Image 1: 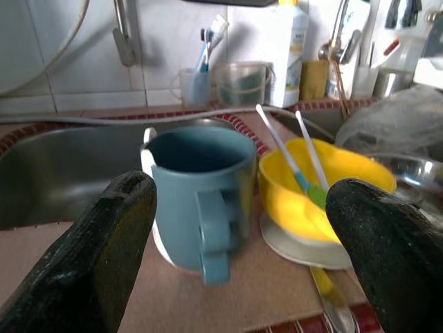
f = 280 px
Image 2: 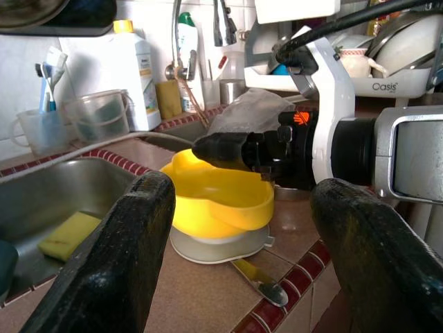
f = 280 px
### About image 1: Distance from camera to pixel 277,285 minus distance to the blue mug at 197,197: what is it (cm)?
4.7 cm

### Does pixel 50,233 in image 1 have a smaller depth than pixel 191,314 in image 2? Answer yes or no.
No

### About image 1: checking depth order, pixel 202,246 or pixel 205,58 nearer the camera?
Pixel 202,246

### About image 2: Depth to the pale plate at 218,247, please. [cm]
23.7 cm

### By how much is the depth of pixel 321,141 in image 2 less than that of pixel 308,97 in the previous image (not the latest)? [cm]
50.4 cm

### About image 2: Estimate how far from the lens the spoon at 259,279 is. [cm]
21.0 cm

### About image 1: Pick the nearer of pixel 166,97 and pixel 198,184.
Pixel 198,184

